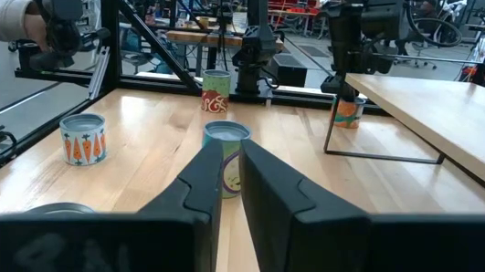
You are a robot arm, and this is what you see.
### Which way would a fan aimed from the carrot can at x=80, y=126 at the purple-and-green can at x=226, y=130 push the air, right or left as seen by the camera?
right

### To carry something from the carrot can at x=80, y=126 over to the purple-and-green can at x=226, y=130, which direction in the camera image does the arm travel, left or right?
right

